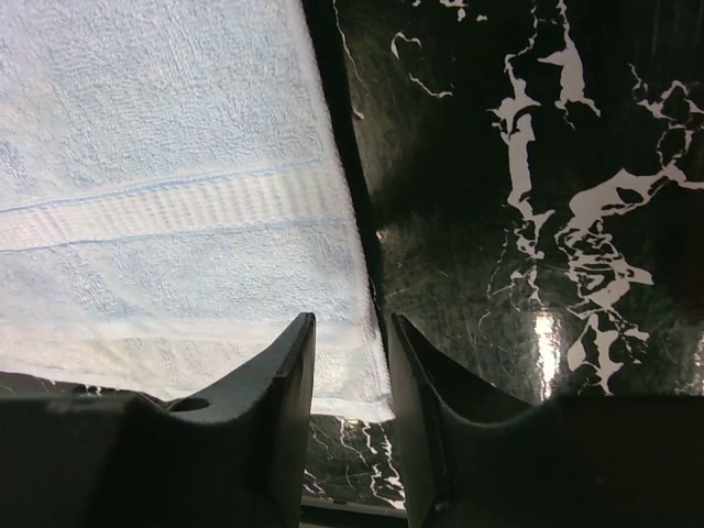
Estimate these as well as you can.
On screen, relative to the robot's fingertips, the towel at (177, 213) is higher.
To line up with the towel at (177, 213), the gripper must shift left.
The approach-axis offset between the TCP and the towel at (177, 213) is 55 millimeters.
